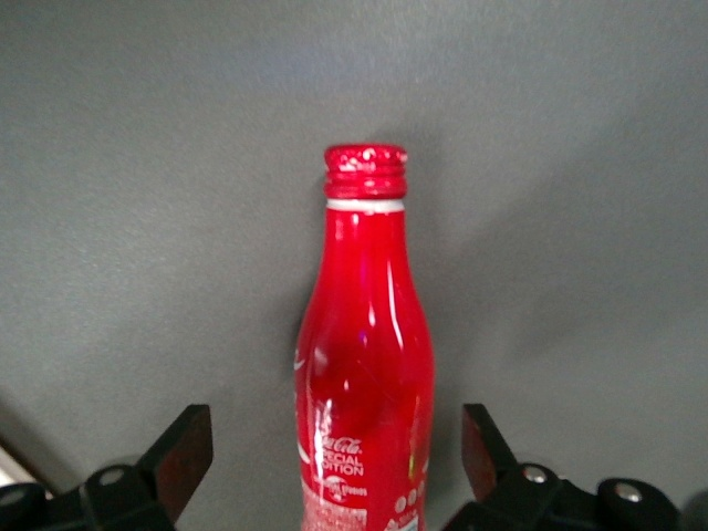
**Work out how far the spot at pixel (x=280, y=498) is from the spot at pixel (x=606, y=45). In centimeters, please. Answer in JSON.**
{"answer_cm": 22.9}

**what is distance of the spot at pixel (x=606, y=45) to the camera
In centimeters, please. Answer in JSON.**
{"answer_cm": 15.8}

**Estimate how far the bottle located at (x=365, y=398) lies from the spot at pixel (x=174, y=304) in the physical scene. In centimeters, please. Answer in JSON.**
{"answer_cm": 8.7}

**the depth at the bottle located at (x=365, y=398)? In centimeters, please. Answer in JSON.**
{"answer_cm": 13.9}

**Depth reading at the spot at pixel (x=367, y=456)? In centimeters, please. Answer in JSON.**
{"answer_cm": 14.1}

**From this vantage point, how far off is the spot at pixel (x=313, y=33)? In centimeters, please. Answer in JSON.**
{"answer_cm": 15.2}

